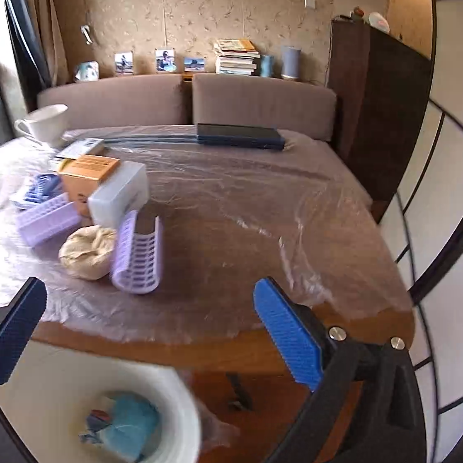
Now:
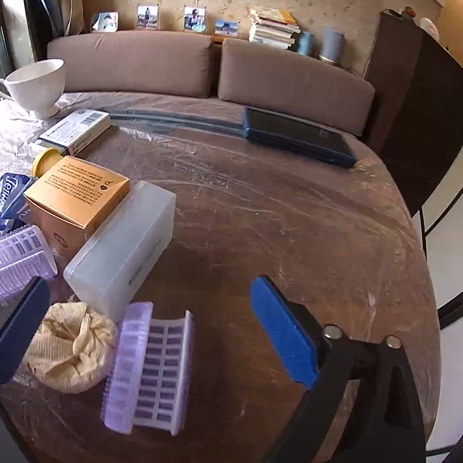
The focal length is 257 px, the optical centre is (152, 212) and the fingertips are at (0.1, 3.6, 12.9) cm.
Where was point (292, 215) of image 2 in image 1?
[231, 180]
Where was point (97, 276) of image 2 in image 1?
[105, 198]
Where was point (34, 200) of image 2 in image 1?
[66, 174]
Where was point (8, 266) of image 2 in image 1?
[50, 214]
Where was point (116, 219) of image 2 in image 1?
[114, 176]
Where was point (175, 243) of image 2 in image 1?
[150, 201]
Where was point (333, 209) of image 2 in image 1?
[264, 174]
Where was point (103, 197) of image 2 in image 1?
[105, 167]
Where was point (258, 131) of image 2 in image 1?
[204, 135]
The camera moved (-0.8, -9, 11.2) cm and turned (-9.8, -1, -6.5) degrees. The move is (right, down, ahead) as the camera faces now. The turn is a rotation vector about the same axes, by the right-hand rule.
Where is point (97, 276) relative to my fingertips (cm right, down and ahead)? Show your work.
Same point in image 1: (105, 198)
Lens distortion: small
Corrected for the turn = (105, 198) rotated by (9.8, 1, 6.5) degrees = (113, 148)
Parallax in y = 148 - 276 = -128 px
Pixels from centre = 148 - 212 = -64 px
Depth = (focal length * move down - pixels from centre * move ahead) / parallax = (257 * (-9) - (-64) * 11.2) / (-128) = (-2313 - (-716.8)) / (-128) = -1596.2 / (-128) = 12.5 cm
Right of the camera = (x - centre x) * depth / focal length = (97 - 152) * 12.5 / 257 = -2.7 cm
Down from the camera = (y - centre y) * depth / focal length = (276 - 212) * 12.5 / 257 = 3.1 cm
From the fingertips = (right, down, depth) - fingertips = (-2.7, 3.1, 12.5) - (0.1, 3.6, 12.9) = (-2.8, -0.5, -0.4) cm
Between the fingers? maybe
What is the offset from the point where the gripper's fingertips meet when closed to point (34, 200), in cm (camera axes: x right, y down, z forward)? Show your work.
Same point in image 1: (66, 174)
Lens distortion: small
Corrected for the turn = (66, 174) rotated by (9.8, 1, 6.5) degrees = (75, 118)
Parallax in y = 118 - 200 = -82 px
Pixels from centre = 118 - 212 = -94 px
Depth = (focal length * move down - pixels from centre * move ahead) / parallax = (257 * (-9) - (-94) * 11.2) / (-82) = (-2313 - (-1052.8)) / (-82) = -1260.2 / (-82) = 15.4 cm
Right of the camera: about -7.6 cm
Down from the camera: about -0.7 cm
From the fingertips = (right, down, depth) - fingertips = (-7.6, -0.7, 15.4) - (0.1, 3.6, 12.9) = (-7.7, -4.3, 2.5) cm
Between the fingers? no
